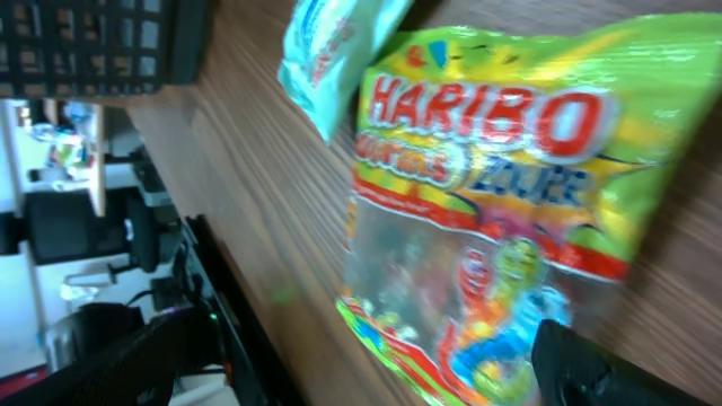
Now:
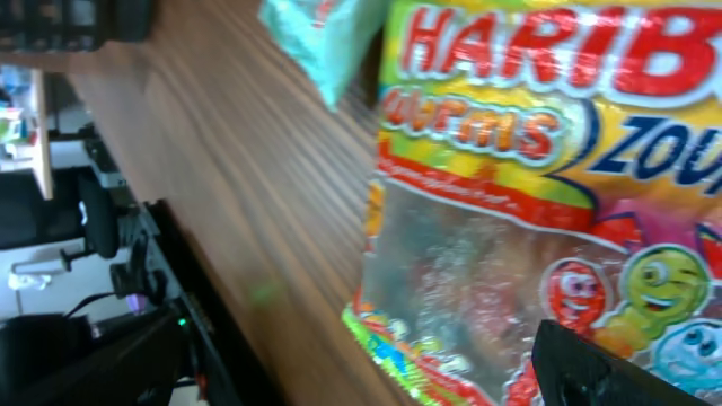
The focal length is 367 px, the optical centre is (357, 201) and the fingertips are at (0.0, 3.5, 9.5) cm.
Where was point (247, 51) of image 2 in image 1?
[270, 96]
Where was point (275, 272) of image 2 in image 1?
[289, 273]
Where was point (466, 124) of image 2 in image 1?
[401, 159]
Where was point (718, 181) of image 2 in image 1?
[539, 196]
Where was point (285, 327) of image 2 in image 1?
[296, 319]
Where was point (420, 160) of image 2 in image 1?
[376, 183]
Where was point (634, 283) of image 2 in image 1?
[503, 264]
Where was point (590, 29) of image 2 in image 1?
[469, 99]
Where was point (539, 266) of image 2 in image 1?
[452, 256]
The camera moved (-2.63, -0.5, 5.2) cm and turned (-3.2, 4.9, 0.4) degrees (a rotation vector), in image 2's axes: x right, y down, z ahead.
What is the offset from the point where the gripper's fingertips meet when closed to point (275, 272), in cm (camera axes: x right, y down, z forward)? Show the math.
Match in image 1: (289, 273)
Lens distortion: small
Corrected for the turn = (289, 273) rotated by (3.2, -4.9, -0.4) degrees = (257, 254)
Parallax in x = 257 - 275 = -18 px
Pixels from centre = 257 - 357 = -100 px
Depth = (focal length * move right - pixels from centre * move ahead) / parallax = (367 * (-2.63) - (-100) * 5.2) / (-18) = (-965.21 - (-520)) / (-18) = -445.21 / (-18) = 24.7 cm
Right of the camera = (x - centre x) * depth / focal length = (275 - 357) * 24.7 / 367 = -5.5 cm
Down from the camera = (y - centre y) * depth / focal length = (272 - 201) * 24.7 / 367 = 4.8 cm
Offset = (right, down, depth) - fingertips = (-5.5, 4.8, 24.7) - (0.0, 3.5, 9.5) = (-5.5, 1.3, 15.2) cm
Would the fingertips close on that exact spot? no
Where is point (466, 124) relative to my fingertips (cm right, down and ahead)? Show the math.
Match in image 1: (401, 159)
Lens distortion: small
Corrected for the turn = (401, 159) rotated by (3.2, -4.9, -0.4) degrees = (369, 138)
Parallax in x = 369 - 466 = -97 px
Pixels from centre = 369 - 357 = 12 px
Depth = (focal length * move right - pixels from centre * move ahead) / parallax = (367 * (-2.63) - 12 * 5.2) / (-97) = (-965.21 - 62.4) / (-97) = -1027.61 / (-97) = 10.6 cm
Right of the camera = (x - centre x) * depth / focal length = (466 - 357) * 10.6 / 367 = 3.1 cm
Down from the camera = (y - centre y) * depth / focal length = (124 - 201) * 10.6 / 367 = -2.2 cm
Offset = (right, down, depth) - fingertips = (3.1, -2.2, 10.6) - (0.0, 3.5, 9.5) = (3.1, -5.7, 1.1) cm
Would the fingertips close on that exact spot? no
